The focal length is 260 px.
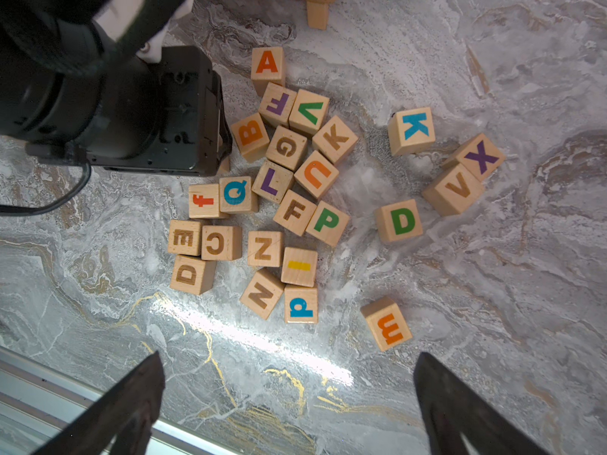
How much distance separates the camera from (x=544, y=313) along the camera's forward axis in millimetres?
249

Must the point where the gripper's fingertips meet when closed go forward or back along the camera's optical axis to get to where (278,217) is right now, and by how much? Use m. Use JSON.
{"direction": "forward", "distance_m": 0.132}

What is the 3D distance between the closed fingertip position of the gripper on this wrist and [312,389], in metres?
0.184

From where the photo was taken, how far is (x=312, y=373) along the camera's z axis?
0.826 ft

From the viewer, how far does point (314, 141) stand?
0.757 ft

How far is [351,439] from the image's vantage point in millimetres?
249

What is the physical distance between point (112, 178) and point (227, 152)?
14.6 centimetres

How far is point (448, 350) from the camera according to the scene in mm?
250

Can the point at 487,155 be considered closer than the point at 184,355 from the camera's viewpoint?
Yes

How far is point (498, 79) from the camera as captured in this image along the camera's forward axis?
0.259 metres

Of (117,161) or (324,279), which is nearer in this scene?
(117,161)

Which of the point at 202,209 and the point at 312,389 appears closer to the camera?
the point at 202,209

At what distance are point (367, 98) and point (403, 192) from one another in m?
0.095

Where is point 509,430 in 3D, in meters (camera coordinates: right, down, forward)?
(0.048, 0.045, 0.065)

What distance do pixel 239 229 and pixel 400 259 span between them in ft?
0.519

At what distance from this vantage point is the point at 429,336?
9.88 inches

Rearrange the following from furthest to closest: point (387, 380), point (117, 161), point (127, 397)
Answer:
point (387, 380) → point (117, 161) → point (127, 397)

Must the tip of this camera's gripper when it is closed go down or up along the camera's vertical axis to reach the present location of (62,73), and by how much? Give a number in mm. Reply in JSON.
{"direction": "up", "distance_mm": 102}

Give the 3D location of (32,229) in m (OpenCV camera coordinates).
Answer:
(-0.306, 0.002, 0.264)

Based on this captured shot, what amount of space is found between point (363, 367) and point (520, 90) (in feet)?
0.946

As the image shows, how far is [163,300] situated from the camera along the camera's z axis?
258 millimetres

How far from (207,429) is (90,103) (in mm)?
281

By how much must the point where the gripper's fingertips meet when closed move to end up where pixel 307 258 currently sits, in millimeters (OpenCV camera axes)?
(9, -24, 130)

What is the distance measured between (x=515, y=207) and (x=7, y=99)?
0.345 meters

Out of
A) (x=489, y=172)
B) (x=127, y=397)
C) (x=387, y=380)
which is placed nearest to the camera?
(x=127, y=397)

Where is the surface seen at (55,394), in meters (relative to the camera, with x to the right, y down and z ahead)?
(-0.267, 0.167, 0.257)

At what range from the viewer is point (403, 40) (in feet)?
0.861
